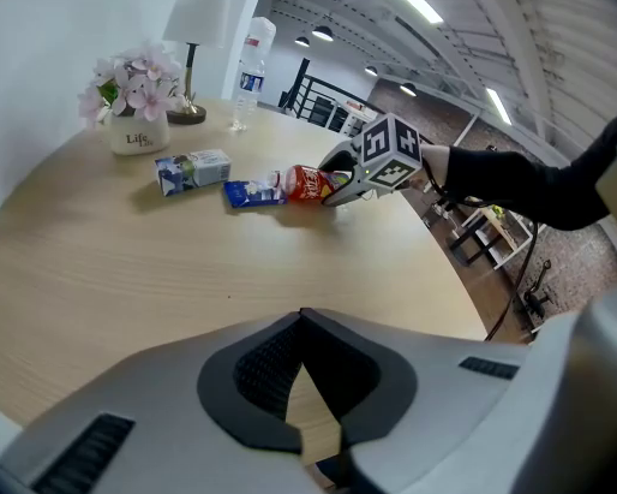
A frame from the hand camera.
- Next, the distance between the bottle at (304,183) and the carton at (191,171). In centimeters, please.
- 18.8 cm
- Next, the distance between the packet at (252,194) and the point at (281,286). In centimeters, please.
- 16.3 cm
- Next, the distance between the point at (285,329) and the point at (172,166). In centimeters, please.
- 27.9 cm
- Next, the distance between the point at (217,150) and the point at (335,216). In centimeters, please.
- 25.7 cm
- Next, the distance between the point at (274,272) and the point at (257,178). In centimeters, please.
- 20.6 cm
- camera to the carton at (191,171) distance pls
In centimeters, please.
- 22.9 cm
